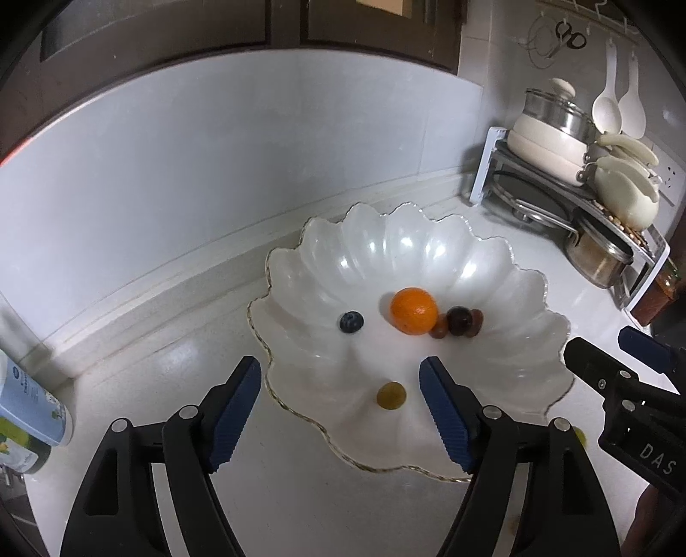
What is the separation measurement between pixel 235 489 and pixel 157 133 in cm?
29.1

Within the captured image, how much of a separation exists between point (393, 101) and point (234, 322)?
33.1 centimetres

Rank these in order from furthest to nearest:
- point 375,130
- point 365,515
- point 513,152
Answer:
point 513,152, point 375,130, point 365,515

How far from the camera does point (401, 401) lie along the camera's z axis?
0.189 m

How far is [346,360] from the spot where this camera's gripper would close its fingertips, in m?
0.100

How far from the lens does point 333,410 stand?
174 millimetres

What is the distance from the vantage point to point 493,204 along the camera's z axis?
1.587 feet

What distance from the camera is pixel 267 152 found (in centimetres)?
23.0

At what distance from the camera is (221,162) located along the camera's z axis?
0.207 m

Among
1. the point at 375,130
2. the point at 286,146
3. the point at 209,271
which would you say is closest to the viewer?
the point at 286,146

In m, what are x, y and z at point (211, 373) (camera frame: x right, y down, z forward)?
(-0.121, 0.077, 0.218)

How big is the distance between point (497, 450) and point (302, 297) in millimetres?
206

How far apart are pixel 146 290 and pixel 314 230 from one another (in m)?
0.191

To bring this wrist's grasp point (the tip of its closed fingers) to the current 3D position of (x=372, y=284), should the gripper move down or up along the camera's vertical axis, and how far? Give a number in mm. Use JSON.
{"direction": "up", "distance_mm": 42}

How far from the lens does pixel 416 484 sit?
0.158 meters

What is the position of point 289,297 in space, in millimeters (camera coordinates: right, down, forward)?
(-44, 6, 227)

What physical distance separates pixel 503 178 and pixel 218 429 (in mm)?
670

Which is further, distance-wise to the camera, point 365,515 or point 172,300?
point 172,300

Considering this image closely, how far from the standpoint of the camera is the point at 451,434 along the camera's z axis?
0.075 metres

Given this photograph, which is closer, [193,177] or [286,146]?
[193,177]

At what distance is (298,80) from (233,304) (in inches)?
9.73

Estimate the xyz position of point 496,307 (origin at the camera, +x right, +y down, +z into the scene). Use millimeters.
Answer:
(174, 18, 256)

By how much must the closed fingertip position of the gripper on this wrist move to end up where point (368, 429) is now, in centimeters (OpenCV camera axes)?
(2.1, 6.5, 4.1)

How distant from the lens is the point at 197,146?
0.181 m

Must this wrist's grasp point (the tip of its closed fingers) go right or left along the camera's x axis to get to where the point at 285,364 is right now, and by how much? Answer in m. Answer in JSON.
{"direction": "left", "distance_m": 0.038}

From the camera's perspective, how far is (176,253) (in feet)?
0.762

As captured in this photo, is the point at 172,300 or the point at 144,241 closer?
the point at 144,241
